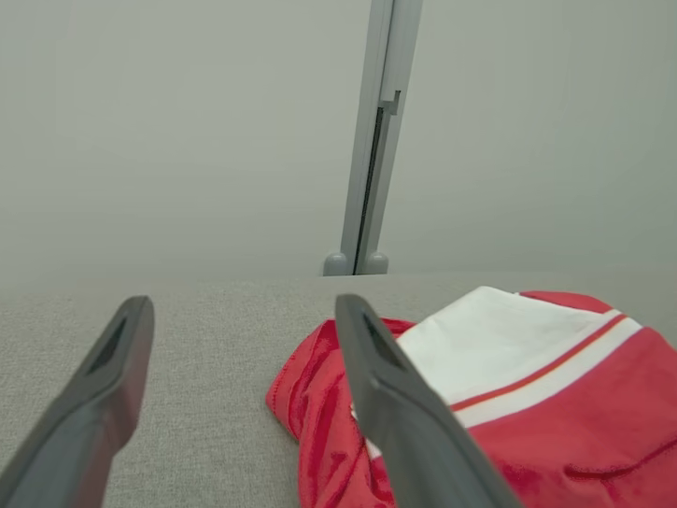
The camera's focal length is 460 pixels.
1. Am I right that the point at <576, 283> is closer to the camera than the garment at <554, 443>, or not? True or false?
false
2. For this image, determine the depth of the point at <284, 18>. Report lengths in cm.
62.5 centimetres
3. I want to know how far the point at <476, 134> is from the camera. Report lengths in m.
0.771 metres
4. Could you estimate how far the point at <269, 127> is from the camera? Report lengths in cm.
68.3 centimetres
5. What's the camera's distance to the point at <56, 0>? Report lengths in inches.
21.1 inches
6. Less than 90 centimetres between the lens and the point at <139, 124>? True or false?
true
